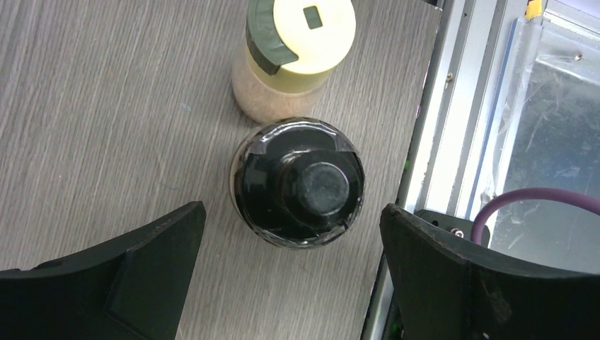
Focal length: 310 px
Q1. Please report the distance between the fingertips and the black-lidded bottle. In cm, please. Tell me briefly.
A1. The straight-line distance between the gripper tips and the black-lidded bottle is 5.4cm.

